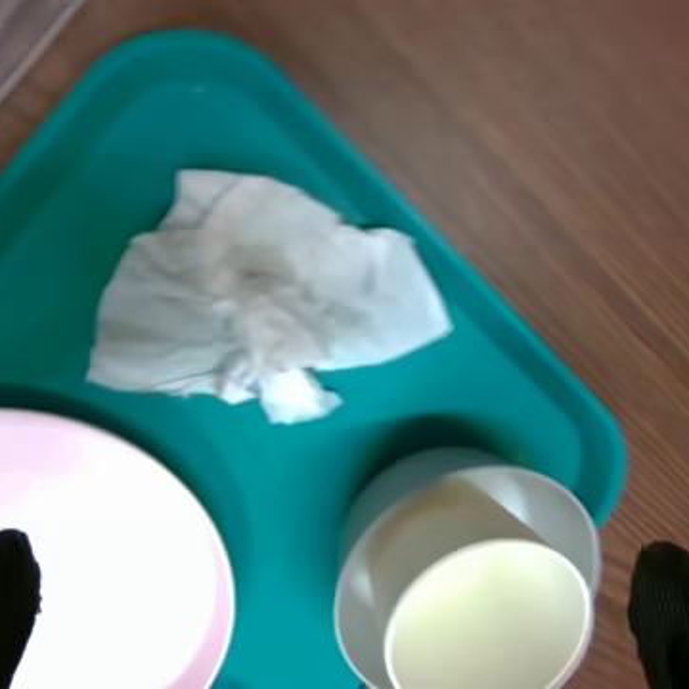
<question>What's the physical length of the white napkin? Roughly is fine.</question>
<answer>14cm</answer>
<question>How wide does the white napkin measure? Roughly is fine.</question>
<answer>9cm</answer>
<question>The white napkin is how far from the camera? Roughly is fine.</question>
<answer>25cm</answer>
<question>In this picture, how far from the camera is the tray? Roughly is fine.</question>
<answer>24cm</answer>
